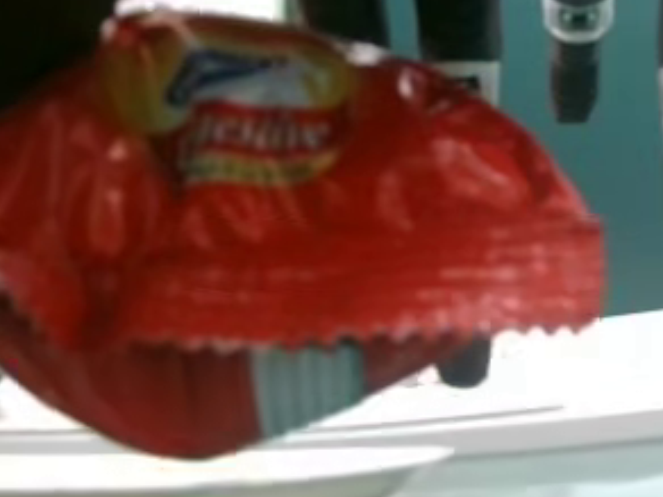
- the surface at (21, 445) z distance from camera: 731 millimetres
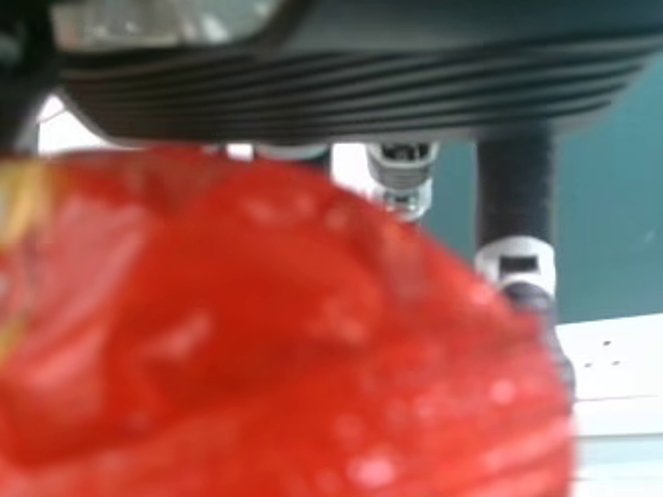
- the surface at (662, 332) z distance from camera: 550 millimetres
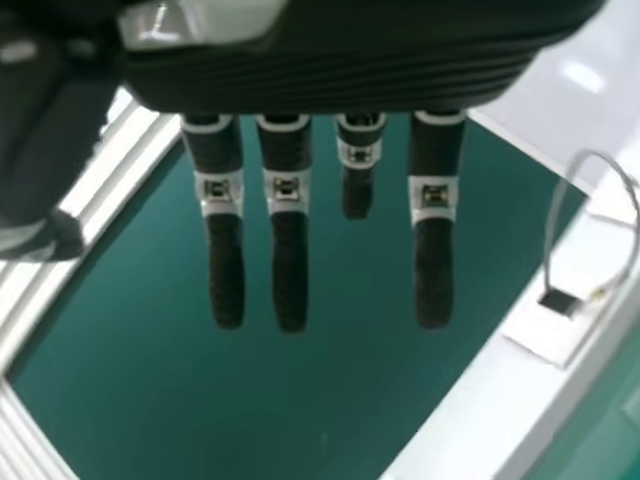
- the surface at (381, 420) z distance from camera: 515 millimetres
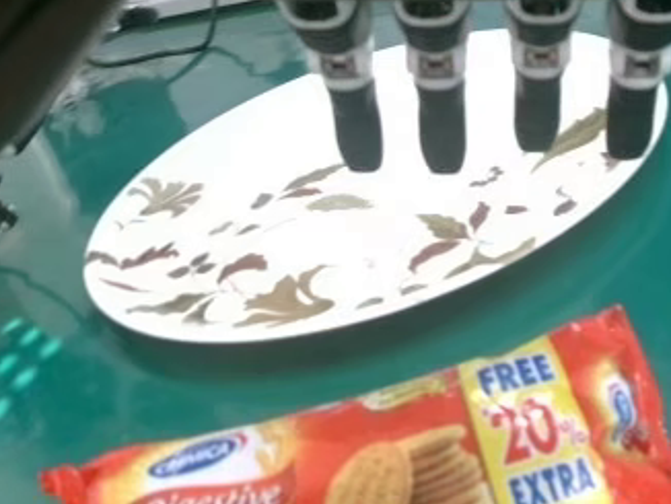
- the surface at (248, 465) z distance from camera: 162 millimetres
